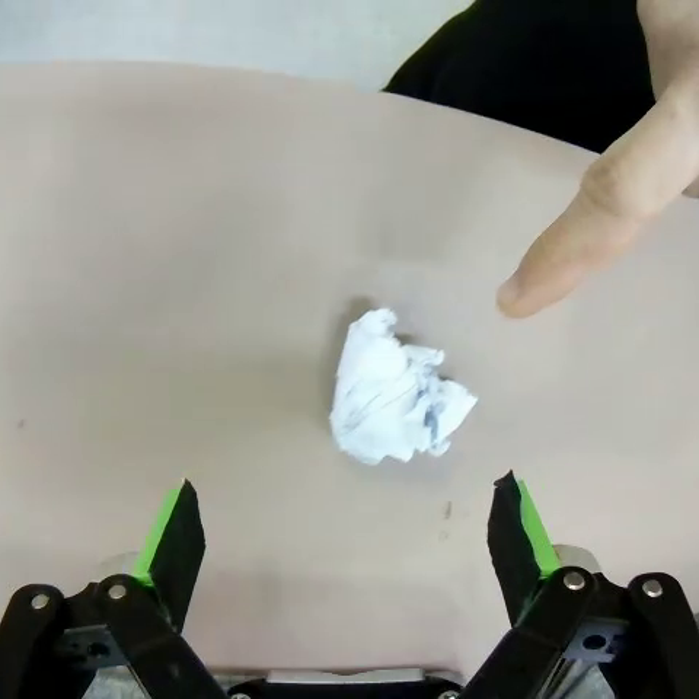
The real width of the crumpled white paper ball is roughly 49 millimeters.
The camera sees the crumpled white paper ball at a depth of 186 millimeters.
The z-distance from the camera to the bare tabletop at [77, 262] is 184 millimeters.
